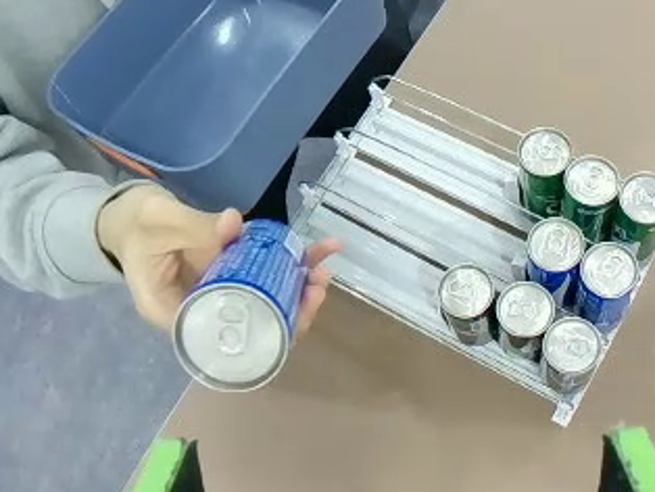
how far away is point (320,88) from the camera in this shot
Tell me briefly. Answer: In camera coordinates, point (320,88) has a depth of 0.644 m.
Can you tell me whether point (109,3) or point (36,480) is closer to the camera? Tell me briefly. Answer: From the camera's viewpoint, the closer of point (109,3) and point (36,480) is point (109,3).
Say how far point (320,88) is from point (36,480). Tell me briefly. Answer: Between point (320,88) and point (36,480), the distance is 1.564 m.
